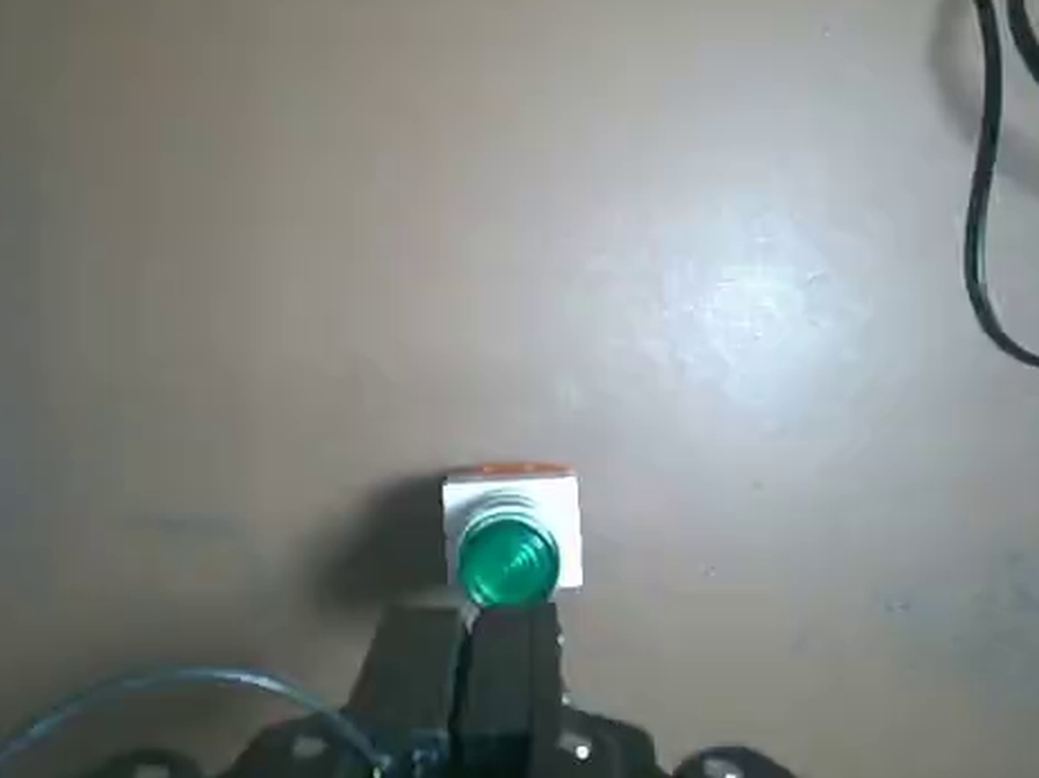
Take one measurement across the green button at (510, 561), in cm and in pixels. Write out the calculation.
Real size: about 2.4 cm
Edges: (457, 561), (558, 561)
Size in pixels = 558 - 457 = 101 px
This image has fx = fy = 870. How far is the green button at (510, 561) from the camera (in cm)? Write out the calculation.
Distance = focal length * real size / size in pixels = 870 * 2.4 / 101 = 20.7 cm
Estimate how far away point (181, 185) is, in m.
0.276
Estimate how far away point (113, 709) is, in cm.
28.6
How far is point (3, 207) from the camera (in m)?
0.276
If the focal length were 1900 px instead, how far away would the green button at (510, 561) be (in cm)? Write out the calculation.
Distance = focal length * real size / size in pixels = 1900 * 2.4 / 101 = 45.1 cm
